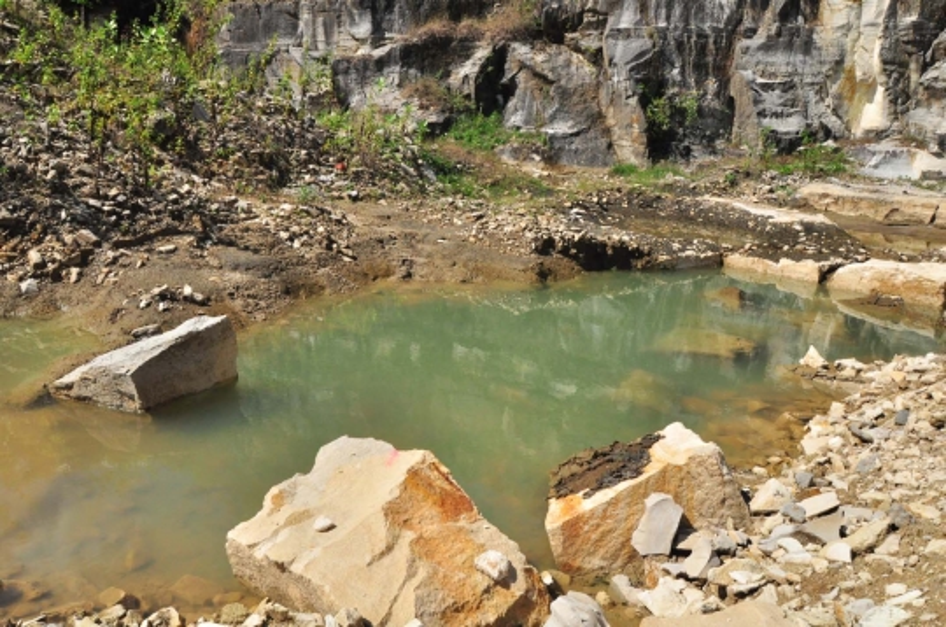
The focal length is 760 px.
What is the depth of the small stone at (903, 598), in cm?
317.6
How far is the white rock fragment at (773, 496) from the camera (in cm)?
448.8
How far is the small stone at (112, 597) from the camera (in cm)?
377.3
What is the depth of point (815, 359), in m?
7.59
